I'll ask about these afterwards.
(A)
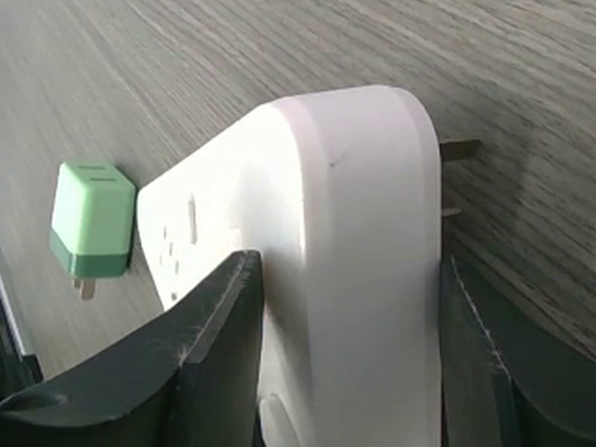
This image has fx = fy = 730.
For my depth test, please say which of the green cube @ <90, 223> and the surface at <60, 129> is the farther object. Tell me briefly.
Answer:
Probably the surface at <60, 129>.
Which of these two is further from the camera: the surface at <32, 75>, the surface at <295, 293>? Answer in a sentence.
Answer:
That would be the surface at <32, 75>.
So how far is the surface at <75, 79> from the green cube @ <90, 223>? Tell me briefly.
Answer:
Around 4.8 inches.
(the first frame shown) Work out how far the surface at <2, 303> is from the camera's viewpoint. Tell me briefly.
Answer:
Somewhere near 23.0 inches.
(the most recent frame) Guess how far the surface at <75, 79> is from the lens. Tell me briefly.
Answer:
Maybe 16.3 inches.
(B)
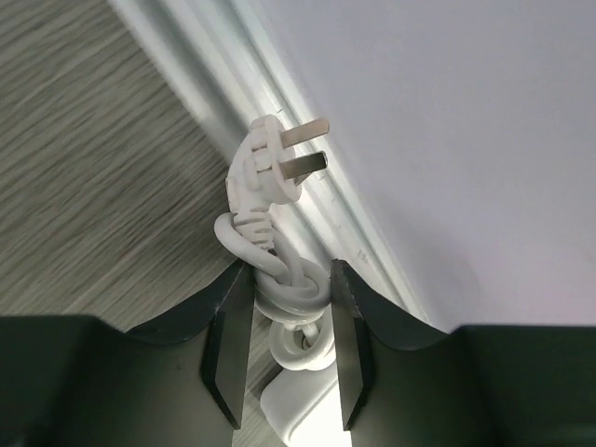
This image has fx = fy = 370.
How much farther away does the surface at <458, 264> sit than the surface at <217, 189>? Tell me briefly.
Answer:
1.7 inches.
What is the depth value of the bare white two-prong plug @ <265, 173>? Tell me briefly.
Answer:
Depth: 4.7 inches.
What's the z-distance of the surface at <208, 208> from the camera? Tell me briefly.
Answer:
5.8 inches or so.
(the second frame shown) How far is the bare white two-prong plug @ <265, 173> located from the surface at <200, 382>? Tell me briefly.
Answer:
Approximately 2.8 inches.
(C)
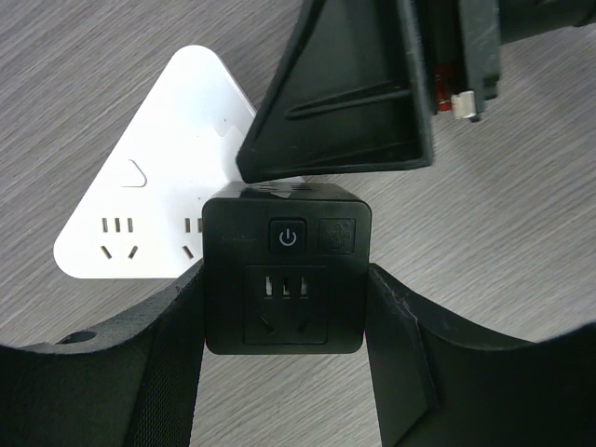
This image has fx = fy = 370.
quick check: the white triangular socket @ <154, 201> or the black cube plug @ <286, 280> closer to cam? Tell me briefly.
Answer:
Should be the black cube plug.
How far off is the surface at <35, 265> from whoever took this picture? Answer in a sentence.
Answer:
I'd say 9.2 inches.
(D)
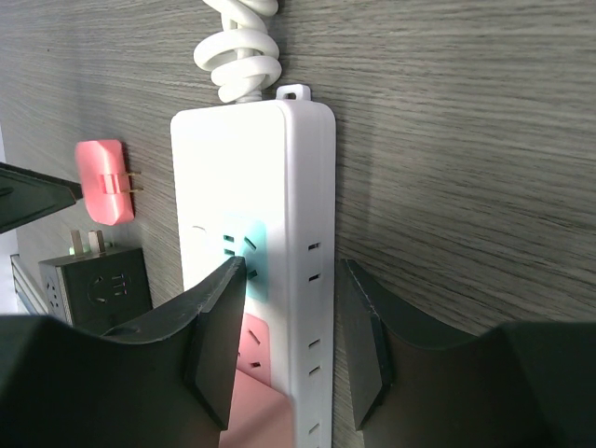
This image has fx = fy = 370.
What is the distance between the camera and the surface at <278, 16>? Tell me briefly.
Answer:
6.1 inches or so.
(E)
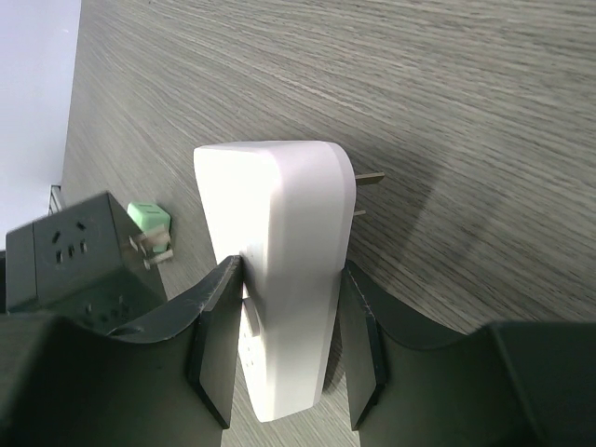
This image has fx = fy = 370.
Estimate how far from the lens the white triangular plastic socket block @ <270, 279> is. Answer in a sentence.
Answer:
It's roughly 4.7 inches from the lens.
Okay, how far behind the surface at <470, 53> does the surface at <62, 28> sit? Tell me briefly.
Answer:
Roughly 16.8 inches farther from the camera.
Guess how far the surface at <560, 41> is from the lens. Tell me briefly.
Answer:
4.4 inches or so.
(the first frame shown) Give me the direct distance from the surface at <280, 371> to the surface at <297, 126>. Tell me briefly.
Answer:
Roughly 1.9 inches.
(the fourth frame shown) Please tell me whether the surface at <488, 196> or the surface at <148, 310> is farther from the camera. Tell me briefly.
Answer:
The surface at <148, 310>, by depth.
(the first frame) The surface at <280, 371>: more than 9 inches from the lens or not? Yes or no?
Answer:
No.
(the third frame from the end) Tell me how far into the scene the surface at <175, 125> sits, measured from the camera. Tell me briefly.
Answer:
Roughly 7.0 inches.
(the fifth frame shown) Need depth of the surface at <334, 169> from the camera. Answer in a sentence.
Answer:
I'd say 4.4 inches.
